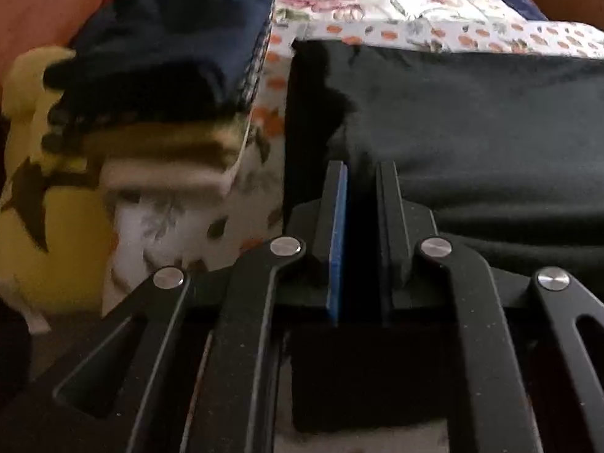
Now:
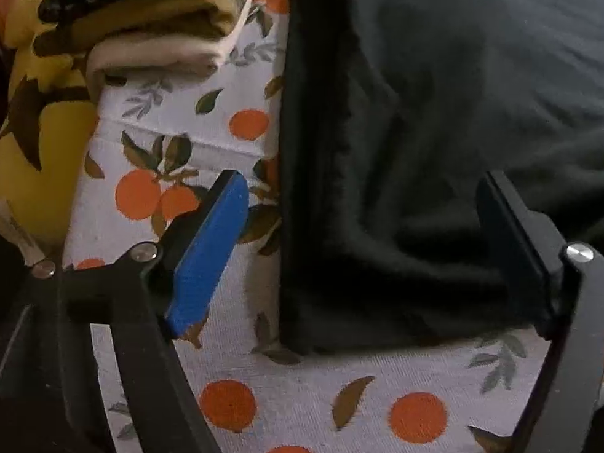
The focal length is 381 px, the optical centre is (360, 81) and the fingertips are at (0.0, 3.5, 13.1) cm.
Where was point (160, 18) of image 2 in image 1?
[170, 148]
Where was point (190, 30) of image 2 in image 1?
[198, 158]
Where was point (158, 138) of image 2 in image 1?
[176, 260]
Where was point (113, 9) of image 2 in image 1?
[124, 132]
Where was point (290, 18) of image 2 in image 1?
[285, 142]
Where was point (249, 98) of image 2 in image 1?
[254, 226]
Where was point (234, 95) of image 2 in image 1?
[240, 222]
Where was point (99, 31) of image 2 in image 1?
[111, 149]
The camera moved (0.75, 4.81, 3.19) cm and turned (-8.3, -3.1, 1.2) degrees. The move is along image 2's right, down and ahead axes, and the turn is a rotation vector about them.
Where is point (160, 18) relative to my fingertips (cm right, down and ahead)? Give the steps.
Match in image 1: (170, 148)
Lens distortion: too large to triangulate
Depth by eye ≈ 19.6 cm
Right of the camera ≈ -11.6 cm
Down from the camera ≈ -3.6 cm
From the fingertips = (right, down, depth) - fingertips = (-11.6, -3.6, 19.6) - (0.0, 3.5, 13.1) = (-11.6, -7.1, 6.5) cm
If I closed now, would that point be between the fingertips? no
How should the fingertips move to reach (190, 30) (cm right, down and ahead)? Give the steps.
Match in image 1: (198, 158)
Lens distortion: too large to triangulate
Depth by eye ≈ 20.2 cm
Right of the camera ≈ -9.7 cm
Down from the camera ≈ -2.9 cm
From the fingertips = (right, down, depth) - fingertips = (-9.7, -2.9, 20.2) - (0.0, 3.5, 13.1) = (-9.7, -6.4, 7.1) cm
If I closed now, would that point be between the fingertips? no
